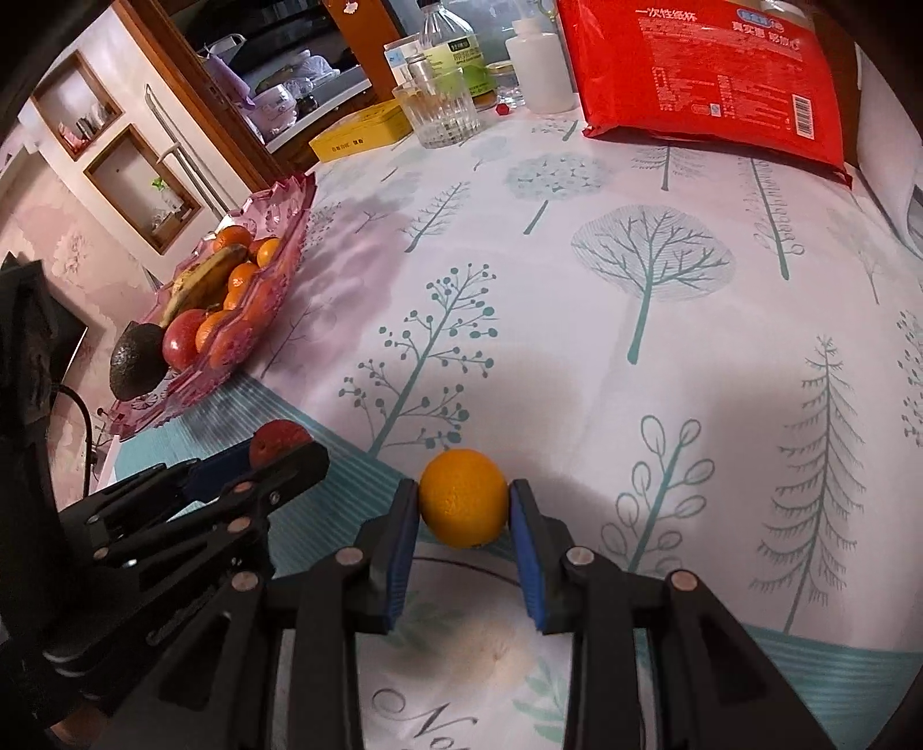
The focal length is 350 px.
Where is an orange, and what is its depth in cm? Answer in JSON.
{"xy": [463, 498], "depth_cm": 11.0}
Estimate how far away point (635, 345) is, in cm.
15.0
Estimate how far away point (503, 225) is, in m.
0.219
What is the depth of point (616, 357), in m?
0.150
